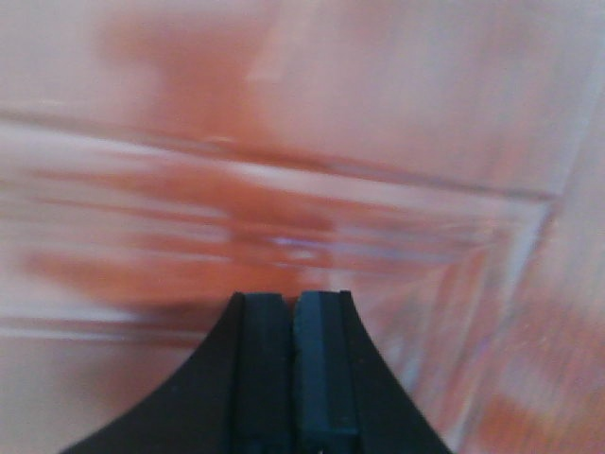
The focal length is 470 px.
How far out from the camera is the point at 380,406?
0.242ft

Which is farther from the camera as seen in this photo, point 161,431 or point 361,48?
point 361,48

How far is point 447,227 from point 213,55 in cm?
8.0

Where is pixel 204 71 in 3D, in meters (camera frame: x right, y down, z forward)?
(-0.020, -0.032, 0.111)

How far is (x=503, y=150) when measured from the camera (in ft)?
0.432

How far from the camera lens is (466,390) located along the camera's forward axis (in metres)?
0.155

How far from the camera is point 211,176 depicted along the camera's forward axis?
4.67 inches

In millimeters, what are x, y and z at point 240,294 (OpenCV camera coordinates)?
(-12, 21, 109)

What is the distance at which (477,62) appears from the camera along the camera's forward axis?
0.123 m

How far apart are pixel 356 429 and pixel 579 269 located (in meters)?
0.113

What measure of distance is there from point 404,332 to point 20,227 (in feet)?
0.359

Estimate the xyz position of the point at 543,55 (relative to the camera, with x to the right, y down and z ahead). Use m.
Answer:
(0.067, -0.040, 0.125)

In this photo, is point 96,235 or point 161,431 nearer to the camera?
point 161,431

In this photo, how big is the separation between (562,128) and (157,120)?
11.0 centimetres

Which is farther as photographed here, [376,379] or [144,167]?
[144,167]

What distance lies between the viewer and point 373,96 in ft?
0.394

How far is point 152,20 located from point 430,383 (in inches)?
5.24

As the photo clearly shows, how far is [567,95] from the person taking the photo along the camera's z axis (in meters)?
0.130

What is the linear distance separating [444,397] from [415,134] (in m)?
0.089

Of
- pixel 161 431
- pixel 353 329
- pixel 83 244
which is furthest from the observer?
pixel 83 244

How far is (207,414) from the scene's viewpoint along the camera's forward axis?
0.220 ft

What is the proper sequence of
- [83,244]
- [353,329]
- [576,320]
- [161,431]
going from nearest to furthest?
[161,431], [353,329], [83,244], [576,320]

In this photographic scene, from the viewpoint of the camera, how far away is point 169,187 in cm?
11.8
